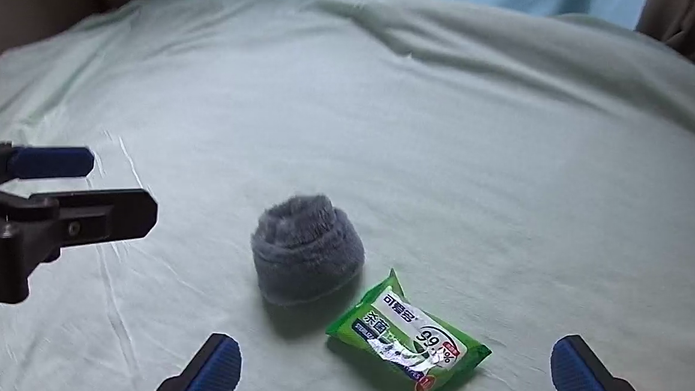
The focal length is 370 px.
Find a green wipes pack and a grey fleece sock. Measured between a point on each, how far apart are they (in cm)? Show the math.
Green wipes pack: pixel (424, 348), depth: about 24.5 cm
Grey fleece sock: pixel (307, 250), depth: about 25.7 cm
Gap across the image: about 10.6 cm
Depth gap = 25.7 - 24.5 = 1.2 cm
Distance = sqrt(gap across the image^2 + depth gap^2) = sqrt(10.6^2 + 1.2^2) = 10.7 cm
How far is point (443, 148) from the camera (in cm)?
37.4
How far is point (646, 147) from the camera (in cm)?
36.3
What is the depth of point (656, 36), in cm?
46.2
